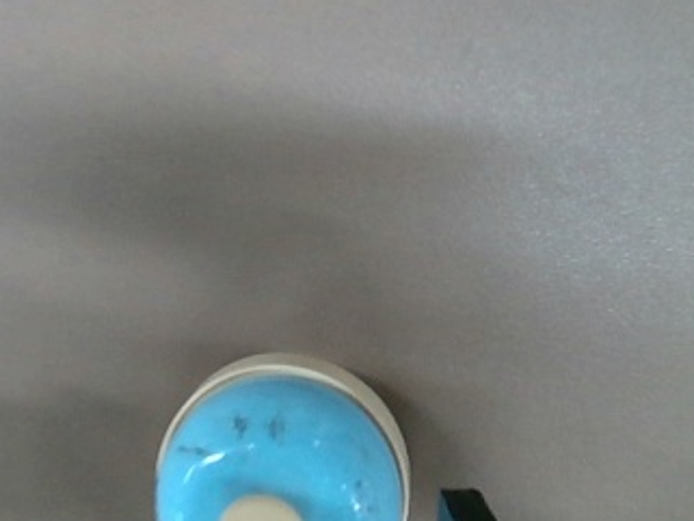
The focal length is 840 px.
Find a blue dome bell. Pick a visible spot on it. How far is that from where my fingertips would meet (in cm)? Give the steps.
Where the fingertips would meet: at (192, 506), depth ≈ 16.4 cm
Blue dome bell: at (279, 519), depth ≈ 17.9 cm
Ahead = object depth - fingertip depth = 17.9 - 16.4 = 1.5 cm
Right of the fingertips ≈ 1.8 cm
Down from the fingertips ≈ 0.8 cm
Distance = sqrt(ahead^2 + right^2 + down^2) = sqrt(1.5^2 + 1.8^2 + 0.8^2) = 2.5 cm
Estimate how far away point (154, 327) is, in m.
0.225
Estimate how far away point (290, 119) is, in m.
0.216
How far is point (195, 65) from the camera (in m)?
0.220
